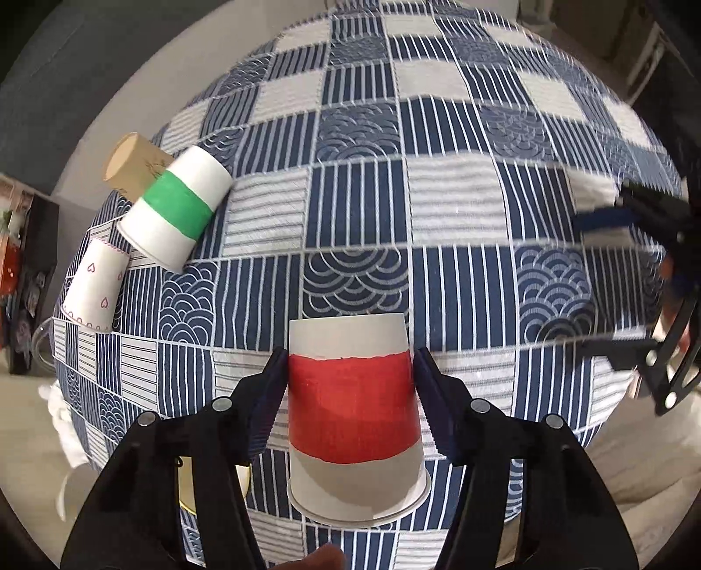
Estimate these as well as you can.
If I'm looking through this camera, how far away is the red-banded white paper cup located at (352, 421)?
roughly 3.6 inches
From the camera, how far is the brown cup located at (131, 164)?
roughly 5.9 inches
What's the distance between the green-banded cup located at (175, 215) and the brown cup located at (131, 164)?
roughly 2.8 inches
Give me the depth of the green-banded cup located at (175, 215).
roughly 6.5 inches
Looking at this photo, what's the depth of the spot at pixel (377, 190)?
roughly 7.5 inches
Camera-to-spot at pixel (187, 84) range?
roughly 12.7 inches
